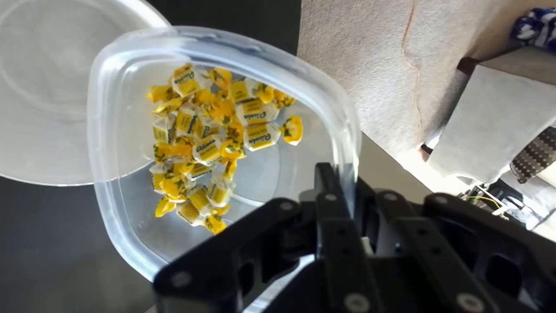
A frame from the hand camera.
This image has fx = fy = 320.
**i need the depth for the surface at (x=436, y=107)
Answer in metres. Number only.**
2.165

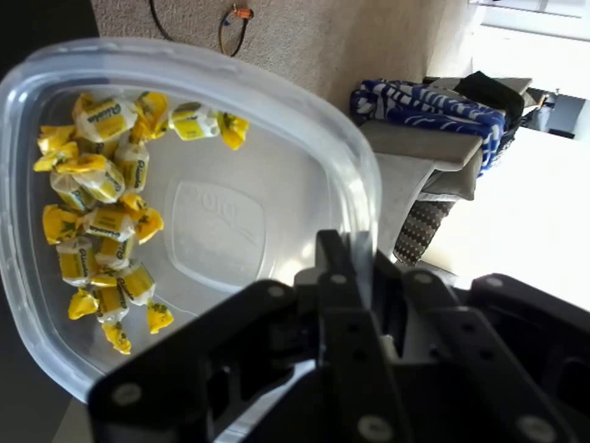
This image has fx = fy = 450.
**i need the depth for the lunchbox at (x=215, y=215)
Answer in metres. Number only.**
0.214

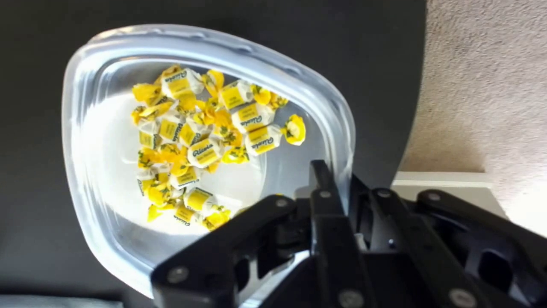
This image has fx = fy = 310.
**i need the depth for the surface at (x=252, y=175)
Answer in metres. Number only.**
0.227

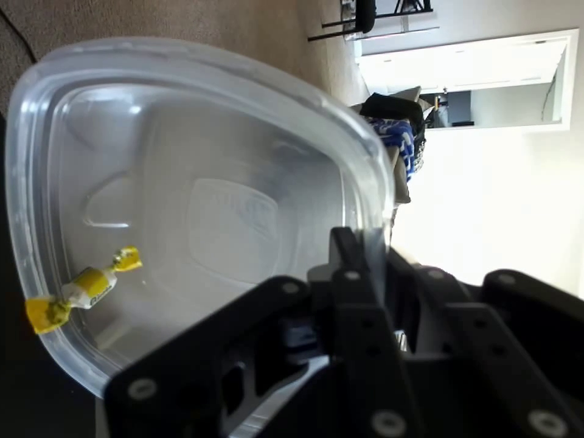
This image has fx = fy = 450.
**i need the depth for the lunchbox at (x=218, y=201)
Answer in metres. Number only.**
0.214

